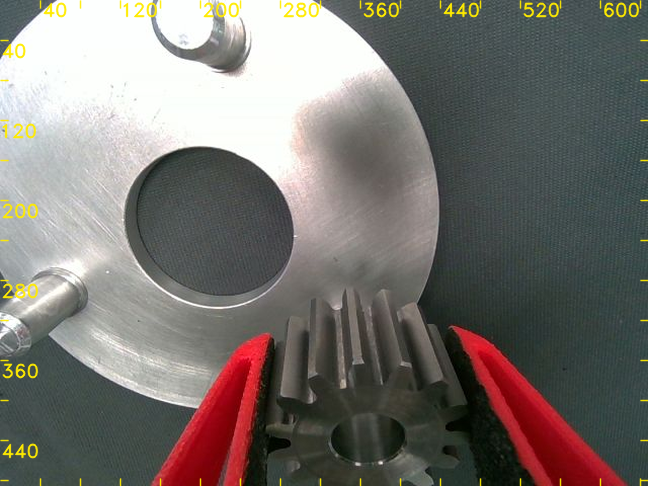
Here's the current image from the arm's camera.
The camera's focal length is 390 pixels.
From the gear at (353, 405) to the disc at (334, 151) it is seven centimetres.
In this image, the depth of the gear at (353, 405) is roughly seven centimetres.
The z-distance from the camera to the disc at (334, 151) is eleven centimetres.
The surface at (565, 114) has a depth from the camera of eleven centimetres.
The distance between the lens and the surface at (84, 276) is twelve centimetres.
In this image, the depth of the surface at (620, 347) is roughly fourteen centimetres.
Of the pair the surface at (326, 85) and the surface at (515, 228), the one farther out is the surface at (515, 228).
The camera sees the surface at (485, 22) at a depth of ten centimetres.
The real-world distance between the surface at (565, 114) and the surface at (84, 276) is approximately fifteen centimetres.
